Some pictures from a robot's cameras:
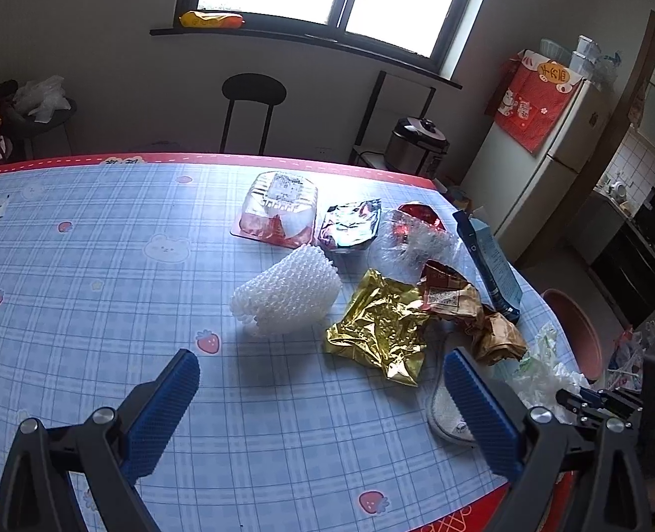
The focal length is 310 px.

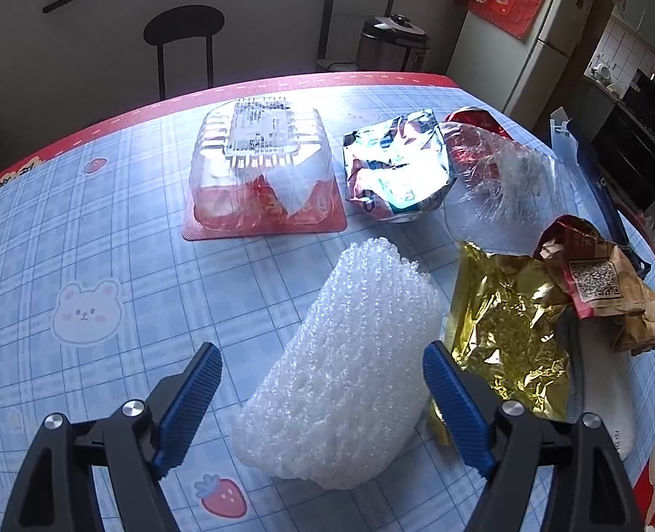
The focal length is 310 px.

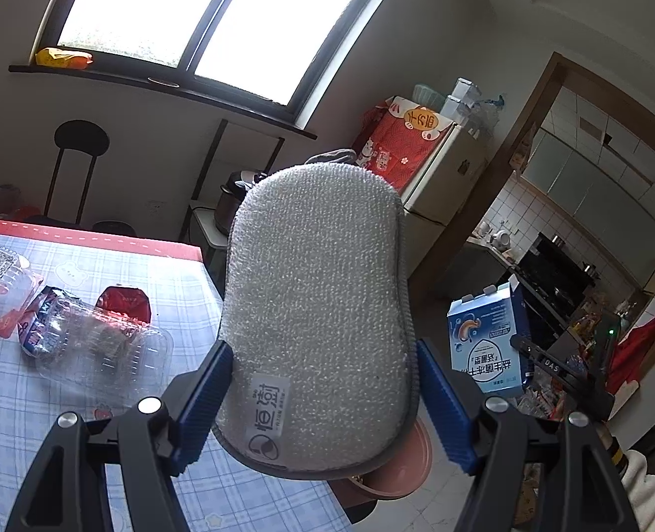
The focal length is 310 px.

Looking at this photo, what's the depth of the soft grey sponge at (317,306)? 106 mm
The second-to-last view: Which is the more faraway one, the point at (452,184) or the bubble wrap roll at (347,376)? the point at (452,184)
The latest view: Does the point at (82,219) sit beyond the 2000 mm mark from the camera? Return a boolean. false
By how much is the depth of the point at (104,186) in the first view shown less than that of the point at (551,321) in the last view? 2050 mm
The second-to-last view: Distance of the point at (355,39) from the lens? 1154 mm
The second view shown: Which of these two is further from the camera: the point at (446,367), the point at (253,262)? the point at (253,262)
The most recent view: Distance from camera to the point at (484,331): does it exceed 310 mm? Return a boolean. true
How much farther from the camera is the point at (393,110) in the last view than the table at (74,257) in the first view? 1223 mm
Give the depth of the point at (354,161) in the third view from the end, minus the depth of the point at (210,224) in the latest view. 270 mm
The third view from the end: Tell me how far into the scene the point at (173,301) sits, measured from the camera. 324 mm
